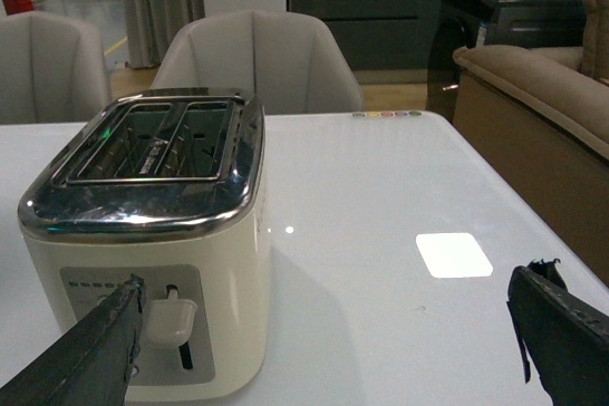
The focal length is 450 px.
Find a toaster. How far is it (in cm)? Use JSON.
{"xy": [153, 234], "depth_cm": 24.5}
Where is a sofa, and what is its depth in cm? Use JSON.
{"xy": [538, 122], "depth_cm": 123.1}
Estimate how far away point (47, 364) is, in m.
0.073
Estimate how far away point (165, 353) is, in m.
0.289
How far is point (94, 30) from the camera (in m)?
1.028
